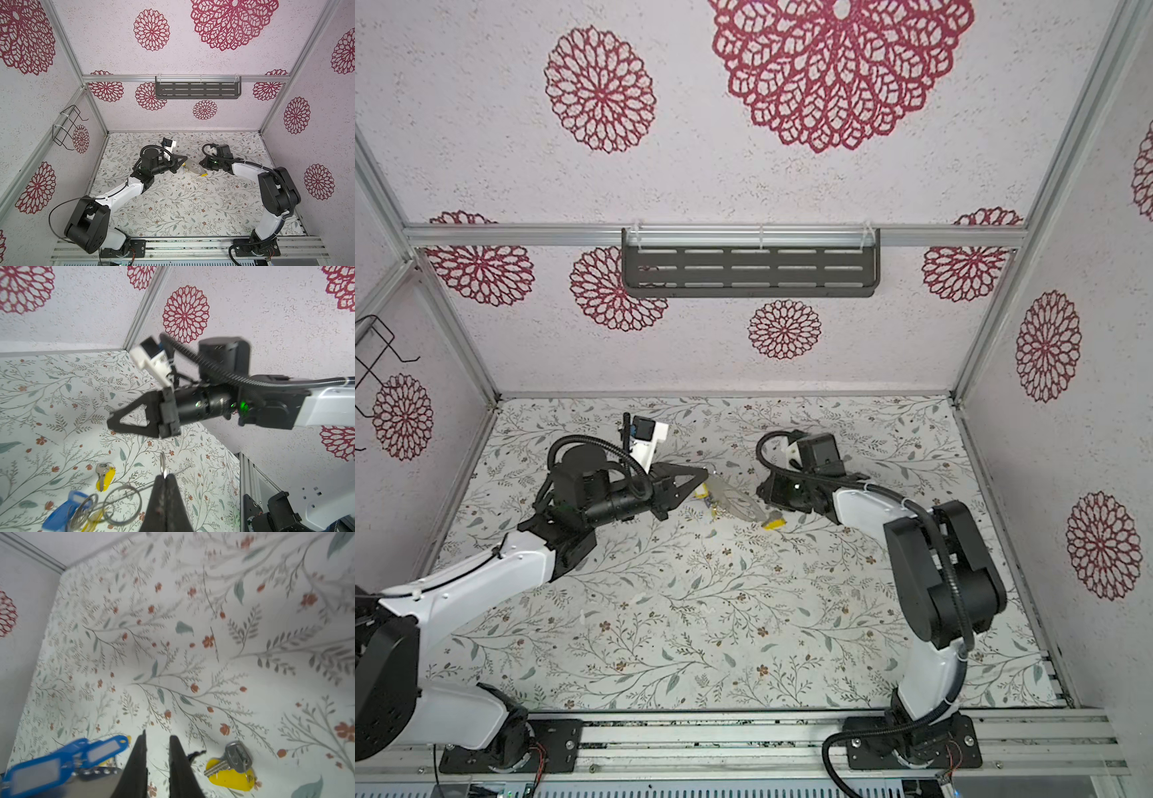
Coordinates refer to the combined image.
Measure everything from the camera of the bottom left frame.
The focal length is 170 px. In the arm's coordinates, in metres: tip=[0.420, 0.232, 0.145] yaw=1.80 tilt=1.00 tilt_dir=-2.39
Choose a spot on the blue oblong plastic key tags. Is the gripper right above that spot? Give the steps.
Blue oblong plastic key tags: at (35, 779)
Going straight down, the gripper lands at: (227, 729)
Error right in the image ~ -0.103 m
Error up in the image ~ -0.028 m
Image right, in the arm's axes = (cos(yaw), sin(yaw)) = (cos(1.80), sin(1.80)) = (-0.227, 0.974)
Image up, in the arm's axes = (-sin(yaw), cos(yaw)) = (-0.974, -0.227)
Move = error right * image right + error up * image up = -0.103 * (-0.227, 0.974) + (-0.028) * (-0.974, -0.227) = (0.051, -0.094) m
New position = tip + move = (0.420, 0.232) + (0.051, -0.094) = (0.471, 0.138) m
Length of the move = sqrt(0.051**2 + (-0.094)**2) = 0.107 m
Lined up (within 0.02 m)? 0.107 >= 0.02, so no
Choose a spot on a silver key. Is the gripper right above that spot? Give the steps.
Silver key: at (236, 755)
Going straight down, the gripper lands at: (227, 729)
Error right in the image ~ 0.007 m
Error up in the image ~ -0.024 m
Image right, in the arm's axes = (cos(yaw), sin(yaw)) = (cos(1.80), sin(1.80)) = (-0.227, 0.974)
Image up, in the arm's axes = (-sin(yaw), cos(yaw)) = (-0.974, -0.227)
Move = error right * image right + error up * image up = 0.007 * (-0.227, 0.974) + (-0.024) * (-0.974, -0.227) = (0.022, 0.012) m
New position = tip + move = (0.420, 0.232) + (0.022, 0.012) = (0.442, 0.244) m
Length of the move = sqrt(0.022**2 + 0.012**2) = 0.025 m
Lined up (within 0.02 m)? 0.025 >= 0.02, so no
